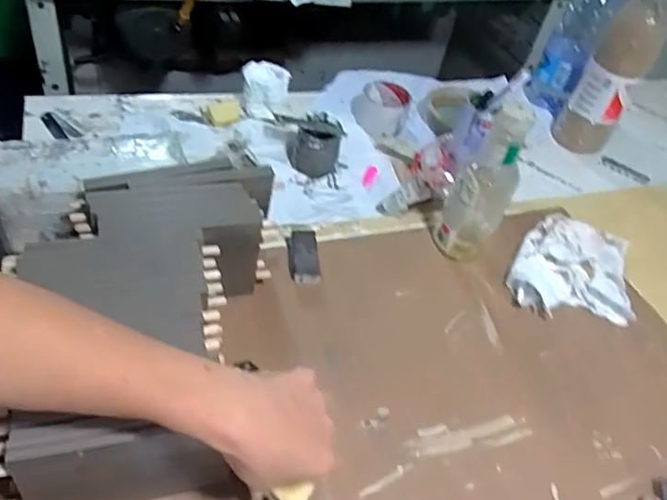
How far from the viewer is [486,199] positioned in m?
0.687

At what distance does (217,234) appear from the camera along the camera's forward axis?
56.1 centimetres

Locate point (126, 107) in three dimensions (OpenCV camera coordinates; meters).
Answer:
(-0.317, -0.218, 0.868)

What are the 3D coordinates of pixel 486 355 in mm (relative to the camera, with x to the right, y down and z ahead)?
(170, 118, 650)

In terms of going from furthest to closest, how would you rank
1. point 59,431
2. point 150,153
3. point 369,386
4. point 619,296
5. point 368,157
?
point 368,157 > point 619,296 > point 150,153 > point 369,386 > point 59,431

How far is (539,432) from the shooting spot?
59.1cm

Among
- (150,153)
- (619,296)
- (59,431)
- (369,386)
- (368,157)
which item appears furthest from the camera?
(368,157)

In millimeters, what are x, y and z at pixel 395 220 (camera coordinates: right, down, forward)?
(83, -39, 785)

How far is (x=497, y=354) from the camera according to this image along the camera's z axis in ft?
2.150

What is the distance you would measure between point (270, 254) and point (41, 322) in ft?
1.277

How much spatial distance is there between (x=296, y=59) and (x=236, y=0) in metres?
0.612

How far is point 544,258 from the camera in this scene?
0.749m

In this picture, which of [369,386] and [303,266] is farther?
[303,266]

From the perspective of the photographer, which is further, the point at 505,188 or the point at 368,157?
the point at 368,157

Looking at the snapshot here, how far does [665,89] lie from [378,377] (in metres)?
1.051

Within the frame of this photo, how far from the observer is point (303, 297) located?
65.3cm

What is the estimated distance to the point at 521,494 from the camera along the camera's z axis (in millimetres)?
540

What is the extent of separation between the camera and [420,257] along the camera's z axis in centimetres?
73.9

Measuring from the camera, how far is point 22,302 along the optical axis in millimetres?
322

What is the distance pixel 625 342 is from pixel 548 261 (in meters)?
0.128

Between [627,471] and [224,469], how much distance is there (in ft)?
1.285

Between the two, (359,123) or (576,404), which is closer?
(576,404)

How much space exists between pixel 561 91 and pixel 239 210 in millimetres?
756
